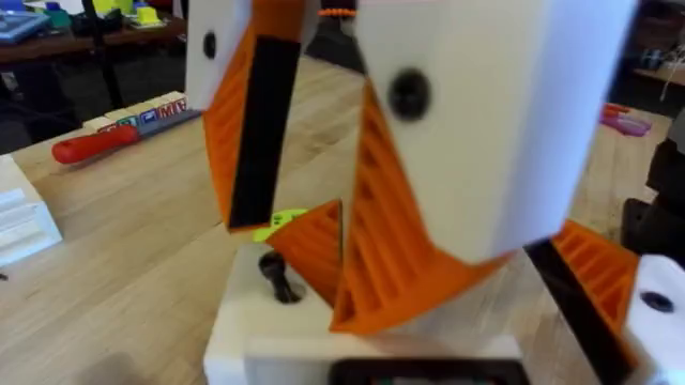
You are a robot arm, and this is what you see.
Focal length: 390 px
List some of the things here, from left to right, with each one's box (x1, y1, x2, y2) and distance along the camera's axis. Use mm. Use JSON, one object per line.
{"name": "yellow-green plastic object", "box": [253, 209, 307, 243], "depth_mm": 407}
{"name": "purple scissors", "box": [600, 113, 652, 137], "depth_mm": 689}

